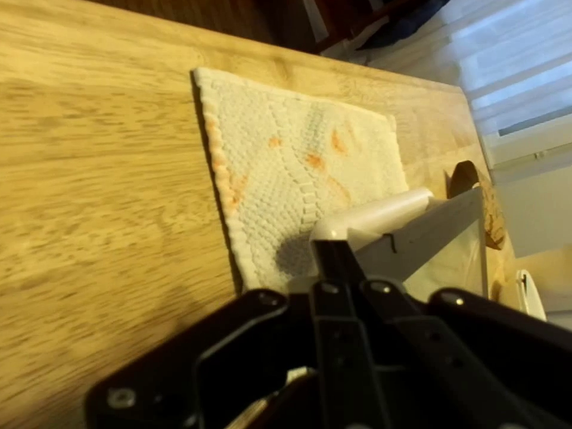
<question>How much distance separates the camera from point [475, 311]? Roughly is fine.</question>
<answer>About 12 centimeters.</answer>
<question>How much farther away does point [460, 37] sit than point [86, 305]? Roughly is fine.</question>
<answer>171 centimeters, approximately.</answer>
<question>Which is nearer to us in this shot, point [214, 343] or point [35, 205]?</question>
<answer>Point [214, 343] is closer to the camera.</answer>
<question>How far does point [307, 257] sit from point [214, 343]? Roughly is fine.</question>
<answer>Estimated: 15 centimeters.</answer>
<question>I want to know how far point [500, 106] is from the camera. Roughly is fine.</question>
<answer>Close to 187 centimeters.</answer>
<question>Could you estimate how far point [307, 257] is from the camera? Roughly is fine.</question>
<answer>About 25 centimeters from the camera.</answer>
